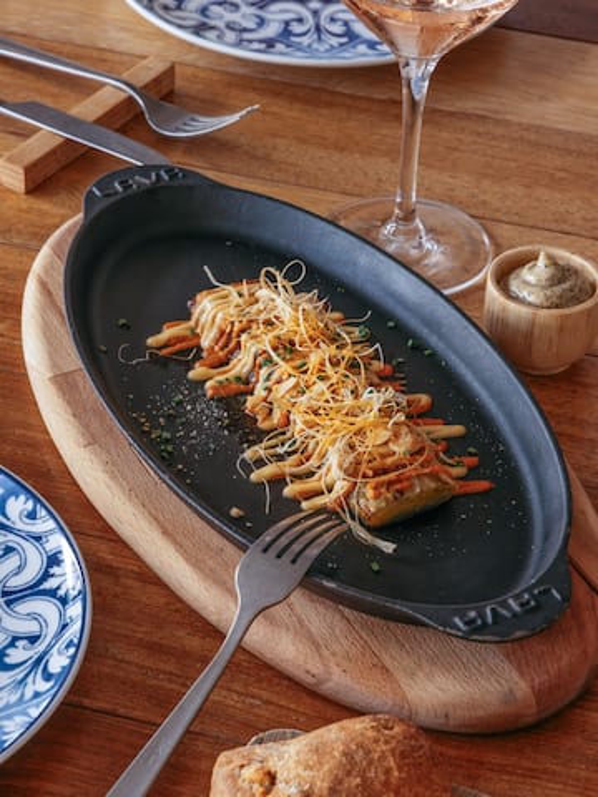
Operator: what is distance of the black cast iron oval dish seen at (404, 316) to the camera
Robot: 98.5 centimetres.
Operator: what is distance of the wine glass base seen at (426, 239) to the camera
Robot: 108.1 centimetres.
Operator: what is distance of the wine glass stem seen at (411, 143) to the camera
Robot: 103.5 centimetres.
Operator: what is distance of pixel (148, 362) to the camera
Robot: 96.2 centimetres.
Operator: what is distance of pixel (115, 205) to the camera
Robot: 101.5 centimetres.
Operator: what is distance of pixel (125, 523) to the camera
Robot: 89.0 centimetres.
